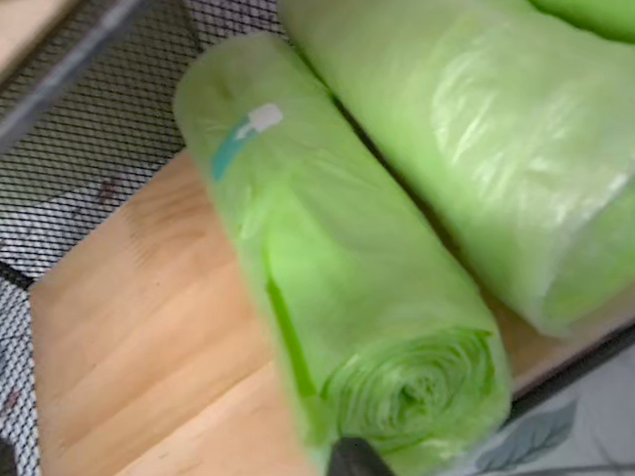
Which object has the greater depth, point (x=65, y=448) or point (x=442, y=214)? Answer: point (x=65, y=448)
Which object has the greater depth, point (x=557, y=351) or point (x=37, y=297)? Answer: point (x=37, y=297)
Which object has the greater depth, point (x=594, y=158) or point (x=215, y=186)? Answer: point (x=215, y=186)
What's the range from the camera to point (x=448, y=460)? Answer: The depth is 0.175 metres.
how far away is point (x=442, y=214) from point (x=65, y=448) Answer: Somewhere around 0.170 metres.
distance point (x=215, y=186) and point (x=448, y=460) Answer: Somewhere around 0.093 metres.
